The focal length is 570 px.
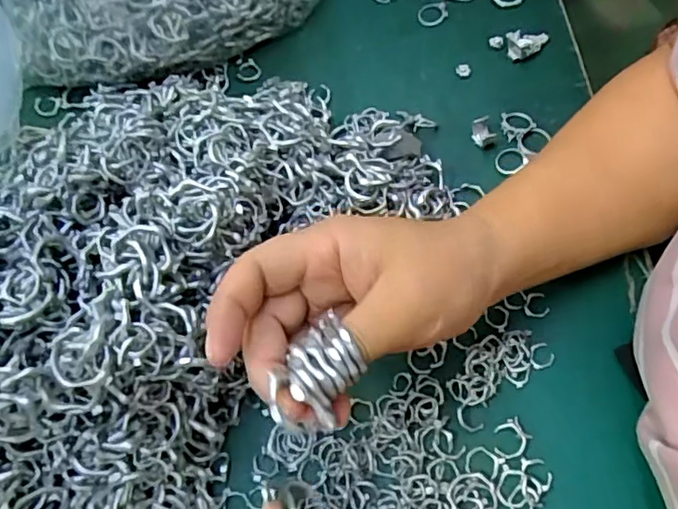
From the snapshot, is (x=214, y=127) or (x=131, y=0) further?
(x=131, y=0)

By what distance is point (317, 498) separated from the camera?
304mm

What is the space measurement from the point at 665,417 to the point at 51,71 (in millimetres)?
453

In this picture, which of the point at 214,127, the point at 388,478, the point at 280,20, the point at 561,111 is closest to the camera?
the point at 388,478

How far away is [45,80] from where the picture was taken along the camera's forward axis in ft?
1.464

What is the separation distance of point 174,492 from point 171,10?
0.288 metres

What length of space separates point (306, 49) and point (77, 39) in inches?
5.98

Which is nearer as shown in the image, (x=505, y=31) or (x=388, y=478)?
(x=388, y=478)

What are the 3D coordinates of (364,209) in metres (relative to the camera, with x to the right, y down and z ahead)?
(0.016, -0.027, 0.334)

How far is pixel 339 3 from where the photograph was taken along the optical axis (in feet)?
1.453

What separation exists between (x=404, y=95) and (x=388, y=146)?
0.062m

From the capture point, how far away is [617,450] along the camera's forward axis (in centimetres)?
28.9

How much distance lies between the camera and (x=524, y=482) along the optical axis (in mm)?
287

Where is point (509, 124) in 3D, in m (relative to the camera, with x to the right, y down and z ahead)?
(0.115, -0.087, 0.369)

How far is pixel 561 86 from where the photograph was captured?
1.250ft

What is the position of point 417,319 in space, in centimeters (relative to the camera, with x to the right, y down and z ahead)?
(3.3, 2.6, 22.8)

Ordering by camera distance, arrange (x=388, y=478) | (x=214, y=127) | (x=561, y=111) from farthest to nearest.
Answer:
(x=561, y=111) > (x=214, y=127) > (x=388, y=478)

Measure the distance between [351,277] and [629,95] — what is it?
7.57 inches

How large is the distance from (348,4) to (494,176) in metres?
0.188

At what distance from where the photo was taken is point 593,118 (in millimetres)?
303

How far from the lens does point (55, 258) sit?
30.0 centimetres

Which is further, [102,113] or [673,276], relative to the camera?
[102,113]

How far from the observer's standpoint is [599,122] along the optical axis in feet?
0.969
